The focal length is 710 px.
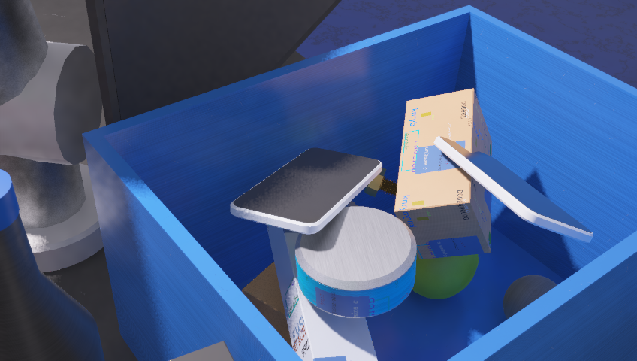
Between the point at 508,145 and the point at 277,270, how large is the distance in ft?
0.96

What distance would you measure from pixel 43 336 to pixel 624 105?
47.8cm

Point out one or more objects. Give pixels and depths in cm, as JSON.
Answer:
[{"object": "can", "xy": [357, 263], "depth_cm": 47.5}, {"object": "box", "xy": [439, 182], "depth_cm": 57.3}, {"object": "phone", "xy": [514, 192], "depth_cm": 50.6}]

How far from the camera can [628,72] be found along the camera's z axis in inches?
98.09

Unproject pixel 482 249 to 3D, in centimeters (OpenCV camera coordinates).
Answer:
(13.8, 5.8, 59.4)

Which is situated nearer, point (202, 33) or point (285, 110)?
point (285, 110)

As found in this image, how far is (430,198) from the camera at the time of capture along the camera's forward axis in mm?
566

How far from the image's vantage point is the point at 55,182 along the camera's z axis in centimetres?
66.6

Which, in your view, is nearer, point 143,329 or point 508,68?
point 143,329

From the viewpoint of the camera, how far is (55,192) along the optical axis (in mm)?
673

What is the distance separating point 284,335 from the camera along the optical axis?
1.842 ft

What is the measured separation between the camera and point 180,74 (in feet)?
2.09

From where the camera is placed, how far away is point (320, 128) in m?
0.64

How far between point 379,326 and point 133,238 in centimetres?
26.6

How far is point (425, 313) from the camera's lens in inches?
26.38

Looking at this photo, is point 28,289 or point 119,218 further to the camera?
point 119,218

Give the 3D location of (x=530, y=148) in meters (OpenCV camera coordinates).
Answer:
(0.206, -0.031, 0.688)

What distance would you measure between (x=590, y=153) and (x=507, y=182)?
148mm
